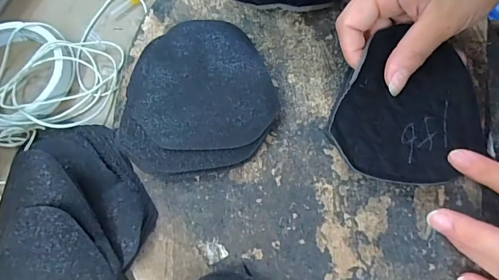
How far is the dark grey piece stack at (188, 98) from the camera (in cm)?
27.0
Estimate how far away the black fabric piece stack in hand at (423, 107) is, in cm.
25.1
